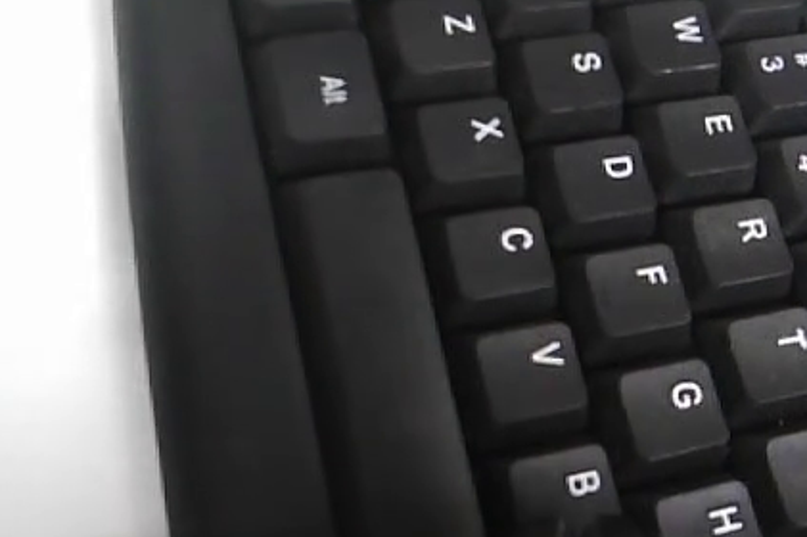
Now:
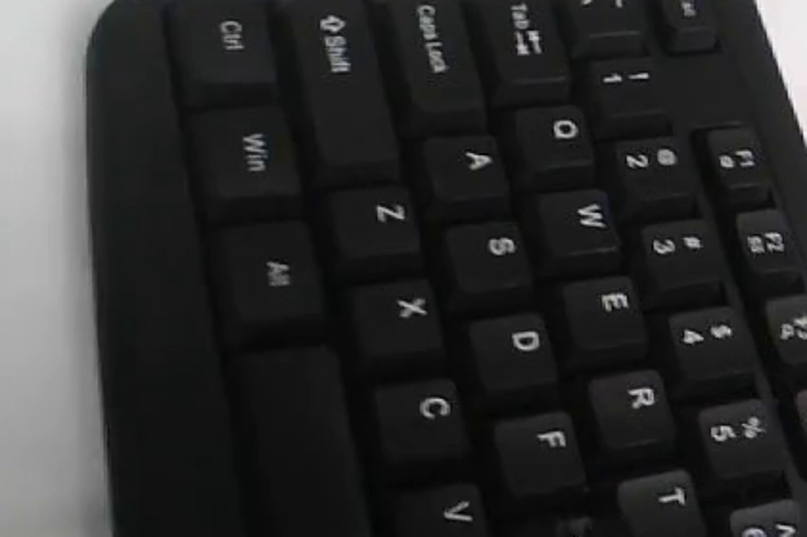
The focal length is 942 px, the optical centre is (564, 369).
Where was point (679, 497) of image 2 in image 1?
[800, 339]
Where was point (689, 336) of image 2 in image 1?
[804, 162]
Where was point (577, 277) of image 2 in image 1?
[673, 97]
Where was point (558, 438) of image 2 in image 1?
[659, 274]
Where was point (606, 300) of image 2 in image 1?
[708, 122]
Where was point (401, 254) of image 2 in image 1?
[473, 70]
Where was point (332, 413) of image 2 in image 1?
[403, 244]
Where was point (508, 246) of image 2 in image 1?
[594, 62]
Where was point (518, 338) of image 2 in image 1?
[609, 164]
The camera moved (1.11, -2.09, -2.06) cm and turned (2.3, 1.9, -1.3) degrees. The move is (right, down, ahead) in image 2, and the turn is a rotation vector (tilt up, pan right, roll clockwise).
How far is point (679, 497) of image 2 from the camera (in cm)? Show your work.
In image 1: (800, 339)
Lens distortion: small
With the camera's turn undone = (800, 339) rotated by (-2.3, -1.9, 1.3) degrees = (767, 382)
Shift in y = 382 - 497 = -115 px
Pixels from centre = 382 - 369 = 13 px
Depth = (focal length × move down - pixels from centre × move ahead) / shift = (942 × (-2.09) - 13 × (-2.06)) / (-115) = (-1968.78 - (-26.78)) / (-115) = -1942 / (-115) = 16.9 cm
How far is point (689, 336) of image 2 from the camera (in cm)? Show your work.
In image 1: (804, 162)
Lens distortion: small
With the camera's turn undone = (804, 162) rotated by (-2.3, -1.9, 1.3) degrees = (773, 208)
Shift in y = 208 - 336 = -128 px
Pixels from centre = 208 - 369 = -161 px
Depth = (focal length × move down - pixels from centre × move ahead) / shift = (942 × (-2.09) - (-161) × (-2.06)) / (-128) = (-1968.78 - 331.66) / (-128) = -2300.44 / (-128) = 18.0 cm
